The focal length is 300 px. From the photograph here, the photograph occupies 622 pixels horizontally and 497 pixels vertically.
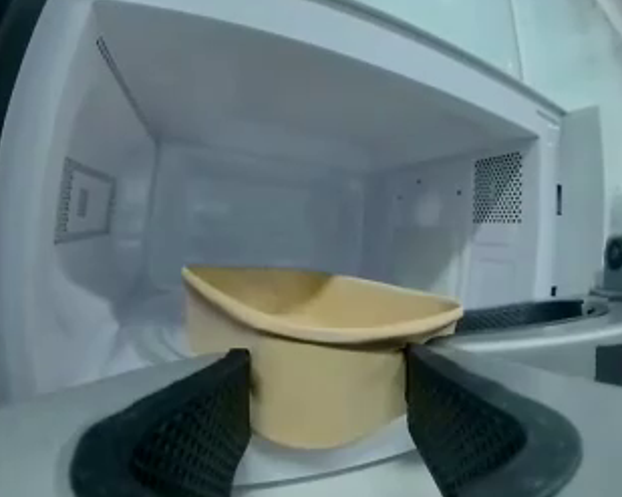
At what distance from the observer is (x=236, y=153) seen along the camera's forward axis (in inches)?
13.47

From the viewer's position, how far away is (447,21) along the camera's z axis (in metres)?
0.52

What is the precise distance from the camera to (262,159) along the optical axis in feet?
1.16

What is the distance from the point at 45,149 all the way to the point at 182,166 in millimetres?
249

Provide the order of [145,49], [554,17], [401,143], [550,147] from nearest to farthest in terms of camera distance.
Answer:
[145,49], [550,147], [401,143], [554,17]

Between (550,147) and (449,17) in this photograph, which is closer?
(550,147)

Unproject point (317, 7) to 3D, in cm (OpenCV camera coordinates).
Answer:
(0.2, -10.9, 11.2)

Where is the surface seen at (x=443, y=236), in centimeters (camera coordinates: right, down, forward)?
(12.1, -0.9, 26.5)

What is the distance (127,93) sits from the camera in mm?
164

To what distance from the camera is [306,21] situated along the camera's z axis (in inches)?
4.41

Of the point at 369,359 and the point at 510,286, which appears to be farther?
the point at 510,286

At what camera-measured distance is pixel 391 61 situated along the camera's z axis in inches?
5.07

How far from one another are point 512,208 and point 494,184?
0.03 metres

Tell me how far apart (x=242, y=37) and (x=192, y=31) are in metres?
0.02

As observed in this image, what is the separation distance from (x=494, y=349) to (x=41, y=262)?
172 millimetres

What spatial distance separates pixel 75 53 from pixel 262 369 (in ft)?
0.46

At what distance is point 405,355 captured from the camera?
0.10 meters

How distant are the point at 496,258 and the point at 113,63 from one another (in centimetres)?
28.3

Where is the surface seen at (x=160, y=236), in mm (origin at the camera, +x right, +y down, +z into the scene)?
(-173, -10, 331)

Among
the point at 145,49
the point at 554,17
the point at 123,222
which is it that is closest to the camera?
the point at 145,49

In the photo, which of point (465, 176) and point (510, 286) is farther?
point (465, 176)

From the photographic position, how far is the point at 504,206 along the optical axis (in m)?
0.21

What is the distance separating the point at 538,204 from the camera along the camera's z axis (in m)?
0.18
